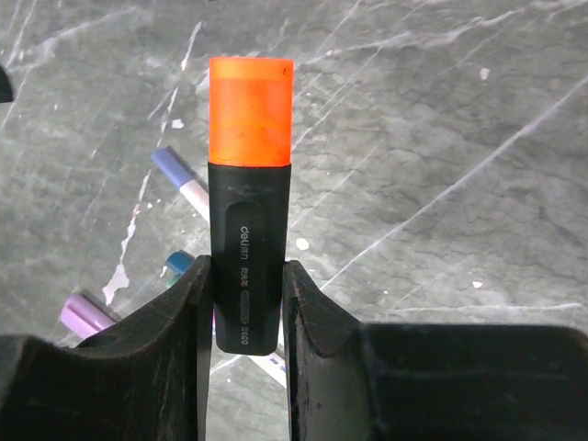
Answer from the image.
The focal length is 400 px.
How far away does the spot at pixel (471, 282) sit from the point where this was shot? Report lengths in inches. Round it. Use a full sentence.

The spot at pixel (471, 282) appears at a camera distance of 9 in.

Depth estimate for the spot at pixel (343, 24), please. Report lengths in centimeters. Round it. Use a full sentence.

In camera coordinates, the spot at pixel (343, 24) has a depth of 22 cm.

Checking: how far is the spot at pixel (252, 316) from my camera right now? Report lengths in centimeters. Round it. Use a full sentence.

Measured from the camera, the spot at pixel (252, 316) is 14 cm away.

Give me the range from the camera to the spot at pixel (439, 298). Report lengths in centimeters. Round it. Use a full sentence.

Along the camera's viewing axis, the spot at pixel (439, 298) is 23 cm out.

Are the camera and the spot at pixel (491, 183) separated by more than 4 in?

Yes.

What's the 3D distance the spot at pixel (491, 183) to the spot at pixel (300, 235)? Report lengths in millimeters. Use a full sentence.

The segment joining the spot at pixel (491, 183) and the spot at pixel (300, 235) has a length of 106 mm.

